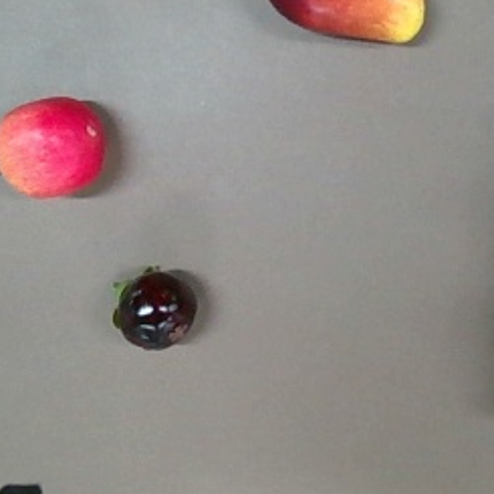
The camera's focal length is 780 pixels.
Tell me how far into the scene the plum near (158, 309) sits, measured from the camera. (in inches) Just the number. 23.1
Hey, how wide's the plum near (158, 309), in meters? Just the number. 0.056
